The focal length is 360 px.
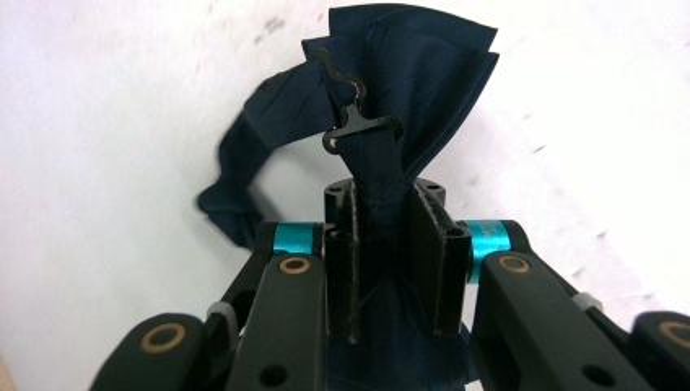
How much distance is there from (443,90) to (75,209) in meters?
0.151

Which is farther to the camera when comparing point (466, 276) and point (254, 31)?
point (254, 31)

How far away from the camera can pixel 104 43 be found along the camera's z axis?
15.7cm

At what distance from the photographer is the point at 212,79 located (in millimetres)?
154

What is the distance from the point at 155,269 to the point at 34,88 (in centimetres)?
9.8

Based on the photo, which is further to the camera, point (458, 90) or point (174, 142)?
point (174, 142)

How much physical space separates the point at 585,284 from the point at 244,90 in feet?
0.530

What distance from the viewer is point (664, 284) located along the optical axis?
140mm

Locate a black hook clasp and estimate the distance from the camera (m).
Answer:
(358, 123), 0.096 m

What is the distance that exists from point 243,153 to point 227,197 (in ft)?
0.057

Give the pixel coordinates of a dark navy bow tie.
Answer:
[407, 74]

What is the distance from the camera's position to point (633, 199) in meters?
0.145

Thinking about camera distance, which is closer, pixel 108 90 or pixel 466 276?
pixel 466 276

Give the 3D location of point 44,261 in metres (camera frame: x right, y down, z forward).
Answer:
(-0.121, 0.027, 0.141)

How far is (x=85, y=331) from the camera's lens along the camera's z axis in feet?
0.450

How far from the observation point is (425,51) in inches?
4.11

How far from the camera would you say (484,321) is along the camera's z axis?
0.242 ft

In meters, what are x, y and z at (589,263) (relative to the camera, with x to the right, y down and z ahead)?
(0.098, 0.028, 0.141)

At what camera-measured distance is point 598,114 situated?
0.152 meters
